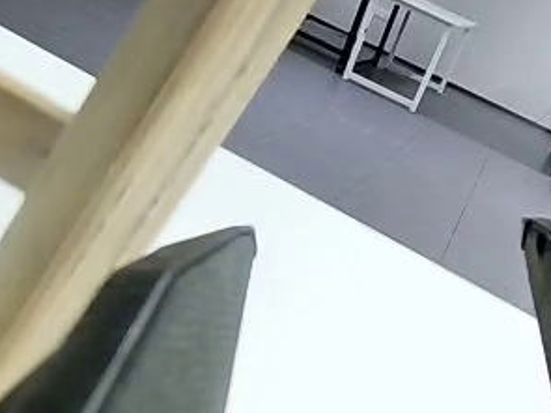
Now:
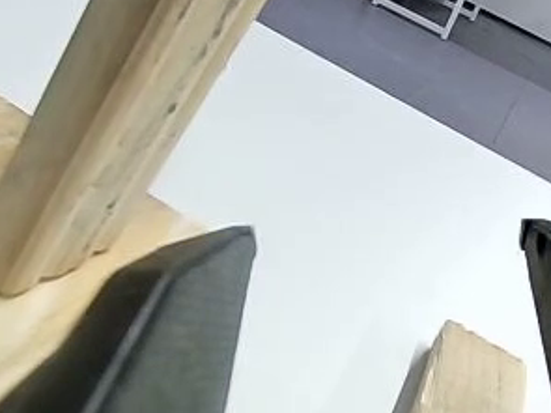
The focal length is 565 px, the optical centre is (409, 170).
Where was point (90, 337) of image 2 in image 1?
on the gripper
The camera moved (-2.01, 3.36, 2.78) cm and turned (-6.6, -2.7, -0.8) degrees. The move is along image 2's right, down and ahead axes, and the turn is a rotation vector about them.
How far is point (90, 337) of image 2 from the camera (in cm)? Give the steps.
Match in image 1: it moves with the camera, so can't triangulate
Estimated depth ≈ 6.3 cm
